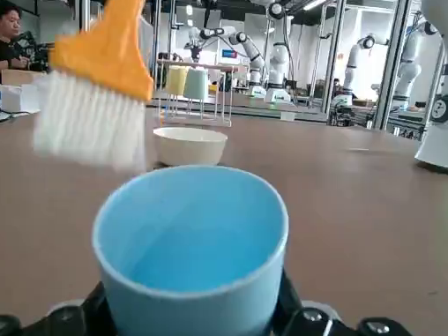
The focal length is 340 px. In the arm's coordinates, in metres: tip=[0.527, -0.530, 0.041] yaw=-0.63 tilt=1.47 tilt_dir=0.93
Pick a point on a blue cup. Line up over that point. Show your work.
Blue cup: at (192, 263)
Going straight down, the gripper lands at: (200, 277)
Gap right in the picture ≈ -0.003 m
Gap up in the picture ≈ -0.004 m
Picture right, in the arm's axes = (cos(yaw), sin(yaw)) = (cos(-0.63), sin(-0.63)) = (0.808, -0.589)
Picture up, in the arm's axes = (-sin(yaw), cos(yaw)) = (0.589, 0.808)
Move = gap right × picture right + gap up × picture up = -0.003 × (0.808, -0.589) + (-0.004) × (0.589, 0.808) = (-0.005, -0.001) m
Goal = tip + move = (0.527, -0.530) + (-0.005, -0.001) = (0.522, -0.531) m
Length of the move = √((-0.005)² + (-0.001)²) = 0.005 m
Lined up already (within 0.02 m)? 0.005 < 0.02, so yes
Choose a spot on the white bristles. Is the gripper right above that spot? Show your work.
White bristles: at (90, 122)
Going straight down, the gripper lands at: (200, 277)
Gap right in the picture ≈ -0.065 m
Gap up in the picture ≈ 0.042 m
Picture right, in the arm's axes = (cos(yaw), sin(yaw)) = (cos(-0.63), sin(-0.63)) = (0.808, -0.589)
Picture up, in the arm's axes = (-sin(yaw), cos(yaw)) = (0.589, 0.808)
Move = gap right × picture right + gap up × picture up = -0.065 × (0.808, -0.589) + 0.042 × (0.589, 0.808) = (-0.028, 0.072) m
Goal = tip + move = (0.527, -0.530) + (-0.028, 0.072) = (0.499, -0.458) m
Length of the move = √((-0.028)² + 0.072²) = 0.077 m
Lined up (within 0.02 m)? 0.077 ≥ 0.02, so no
